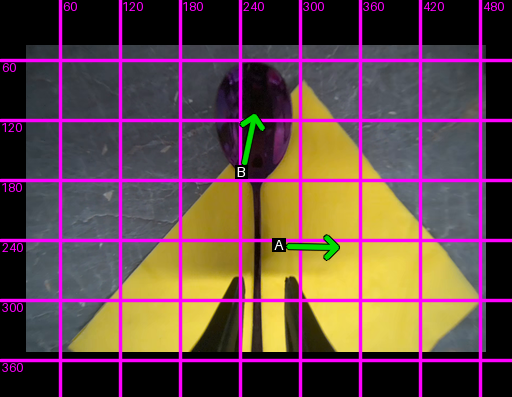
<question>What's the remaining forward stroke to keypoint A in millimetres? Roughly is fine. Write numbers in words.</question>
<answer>Twenty-seven millimetres.</answer>
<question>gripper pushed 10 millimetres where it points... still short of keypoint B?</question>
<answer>Yes.</answer>
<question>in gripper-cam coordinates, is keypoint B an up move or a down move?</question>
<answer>Up.</answer>
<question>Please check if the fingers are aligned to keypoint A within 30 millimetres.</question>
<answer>No.</answer>
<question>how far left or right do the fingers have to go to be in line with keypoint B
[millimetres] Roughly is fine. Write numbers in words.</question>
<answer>Left: three millimetres.</answer>
